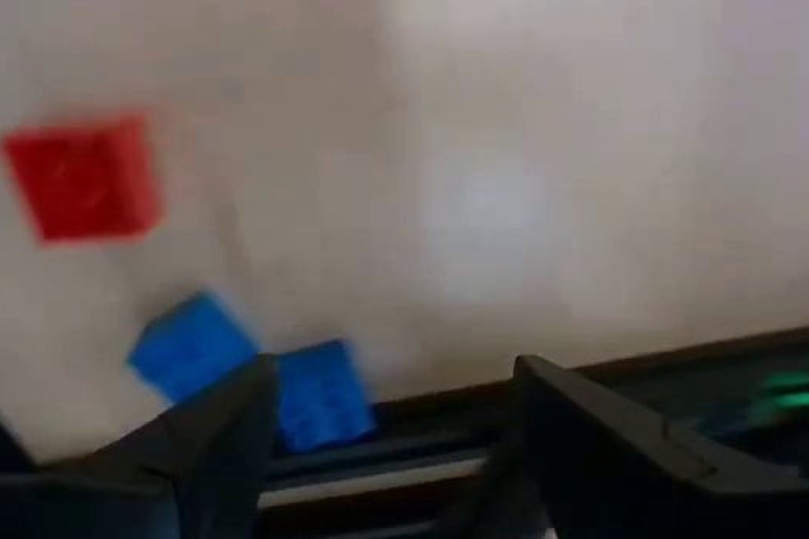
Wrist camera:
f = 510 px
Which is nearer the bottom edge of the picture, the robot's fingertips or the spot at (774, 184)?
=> the robot's fingertips
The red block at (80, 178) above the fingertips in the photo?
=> yes
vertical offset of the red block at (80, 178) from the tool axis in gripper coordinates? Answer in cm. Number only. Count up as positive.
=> 3.5
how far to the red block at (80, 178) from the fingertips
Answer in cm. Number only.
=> 9.9
